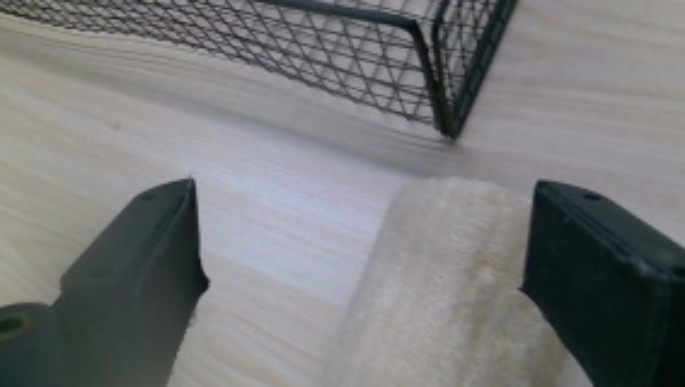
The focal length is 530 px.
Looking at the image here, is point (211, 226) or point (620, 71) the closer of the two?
point (620, 71)

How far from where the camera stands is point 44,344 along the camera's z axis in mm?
60

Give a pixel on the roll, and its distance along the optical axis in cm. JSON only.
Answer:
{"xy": [446, 315], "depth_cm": 16.6}

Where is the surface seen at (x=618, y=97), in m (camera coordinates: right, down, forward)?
(0.109, -0.038, 0.212)

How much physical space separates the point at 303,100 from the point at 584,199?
0.179m

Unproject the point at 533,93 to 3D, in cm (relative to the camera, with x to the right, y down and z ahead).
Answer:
(7.9, -4.2, 22.2)

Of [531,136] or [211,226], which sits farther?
[211,226]

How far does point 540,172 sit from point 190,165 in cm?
16.2

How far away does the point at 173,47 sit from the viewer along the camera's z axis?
29.4 cm

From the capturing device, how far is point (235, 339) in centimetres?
22.0

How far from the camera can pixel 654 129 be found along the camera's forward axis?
8.01 inches

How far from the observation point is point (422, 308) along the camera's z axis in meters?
0.170

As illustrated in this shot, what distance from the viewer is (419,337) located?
0.167 metres

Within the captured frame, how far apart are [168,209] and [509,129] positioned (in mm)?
167

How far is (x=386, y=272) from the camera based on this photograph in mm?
182

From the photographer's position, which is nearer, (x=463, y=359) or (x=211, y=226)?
(x=463, y=359)

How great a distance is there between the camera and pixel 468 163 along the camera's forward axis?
0.219 metres
